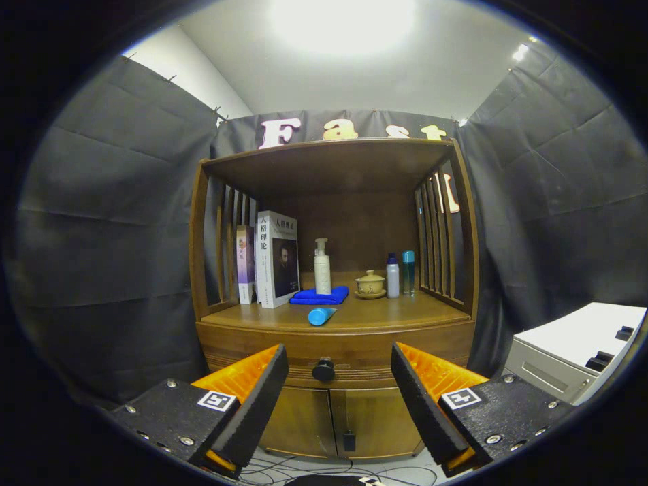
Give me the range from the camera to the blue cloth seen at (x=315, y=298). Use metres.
0.556m
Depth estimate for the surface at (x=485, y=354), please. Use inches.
33.3in
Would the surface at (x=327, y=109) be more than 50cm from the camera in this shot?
yep
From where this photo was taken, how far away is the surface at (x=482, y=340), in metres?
0.902m
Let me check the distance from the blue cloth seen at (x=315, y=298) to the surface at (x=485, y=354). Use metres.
1.115m
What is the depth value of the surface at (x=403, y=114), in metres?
1.280m
